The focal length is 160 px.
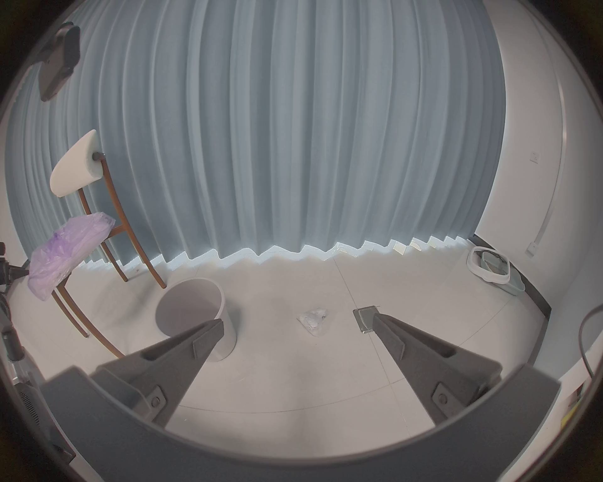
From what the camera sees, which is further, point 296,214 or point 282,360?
point 296,214

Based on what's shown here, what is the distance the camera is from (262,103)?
0.53m

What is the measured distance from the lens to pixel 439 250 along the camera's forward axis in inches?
38.79

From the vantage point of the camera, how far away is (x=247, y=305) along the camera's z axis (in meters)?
0.64

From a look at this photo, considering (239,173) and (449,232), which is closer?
(239,173)

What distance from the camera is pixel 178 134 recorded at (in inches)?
20.82

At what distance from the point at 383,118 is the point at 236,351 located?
110.5cm

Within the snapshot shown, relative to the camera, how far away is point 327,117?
58.0cm

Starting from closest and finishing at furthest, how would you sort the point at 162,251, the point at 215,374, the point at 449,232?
the point at 215,374, the point at 162,251, the point at 449,232

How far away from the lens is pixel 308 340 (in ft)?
1.72

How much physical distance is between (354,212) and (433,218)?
577 millimetres

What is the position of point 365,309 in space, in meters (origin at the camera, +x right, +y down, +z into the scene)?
(0.273, 0.286, 0.629)

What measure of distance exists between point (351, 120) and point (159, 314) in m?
0.99

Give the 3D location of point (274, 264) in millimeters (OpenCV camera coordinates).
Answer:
(-139, 123, 861)

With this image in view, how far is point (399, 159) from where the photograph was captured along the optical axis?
67.7 centimetres

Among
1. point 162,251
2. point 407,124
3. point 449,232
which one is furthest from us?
point 449,232

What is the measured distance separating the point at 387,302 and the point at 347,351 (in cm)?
29.5

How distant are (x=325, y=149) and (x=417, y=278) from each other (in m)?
0.81

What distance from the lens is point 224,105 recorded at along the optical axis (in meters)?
0.52

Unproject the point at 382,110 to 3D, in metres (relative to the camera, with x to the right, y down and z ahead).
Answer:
(0.360, -0.578, 0.551)

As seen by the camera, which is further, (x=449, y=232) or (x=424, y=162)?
(x=449, y=232)

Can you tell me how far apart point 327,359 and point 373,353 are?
0.539 ft

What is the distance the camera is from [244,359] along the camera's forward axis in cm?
45.6
